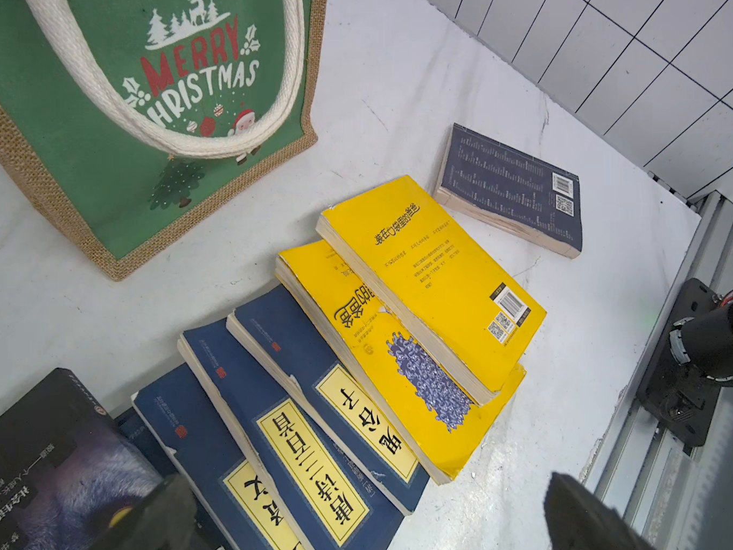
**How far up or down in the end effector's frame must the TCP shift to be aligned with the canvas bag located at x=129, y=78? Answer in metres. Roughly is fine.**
0.09 m up

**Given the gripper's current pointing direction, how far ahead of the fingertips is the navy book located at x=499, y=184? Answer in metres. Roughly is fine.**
0.38 m

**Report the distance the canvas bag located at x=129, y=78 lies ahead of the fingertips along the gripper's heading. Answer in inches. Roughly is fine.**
7 in

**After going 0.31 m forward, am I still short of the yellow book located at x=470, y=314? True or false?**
false

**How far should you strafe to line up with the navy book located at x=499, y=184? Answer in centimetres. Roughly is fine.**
17 cm to the right

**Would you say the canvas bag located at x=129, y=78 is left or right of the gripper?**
left

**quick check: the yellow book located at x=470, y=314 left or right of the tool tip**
right

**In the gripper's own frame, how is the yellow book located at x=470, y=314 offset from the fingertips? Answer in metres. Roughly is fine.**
0.10 m to the right; 0.08 m down; 0.22 m forward

